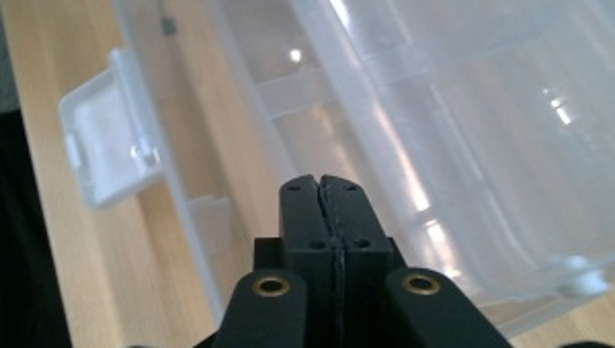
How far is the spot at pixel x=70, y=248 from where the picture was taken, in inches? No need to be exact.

11 in from the camera.

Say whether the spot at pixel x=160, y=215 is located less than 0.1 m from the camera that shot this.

no

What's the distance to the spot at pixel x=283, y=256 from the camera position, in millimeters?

83 mm or so.

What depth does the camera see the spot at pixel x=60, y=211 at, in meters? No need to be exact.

It's roughly 0.28 m from the lens.

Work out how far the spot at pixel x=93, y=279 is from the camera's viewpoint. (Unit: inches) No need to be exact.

About 10 in.

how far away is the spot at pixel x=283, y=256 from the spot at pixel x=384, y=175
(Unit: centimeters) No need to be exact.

Close to 22 cm.

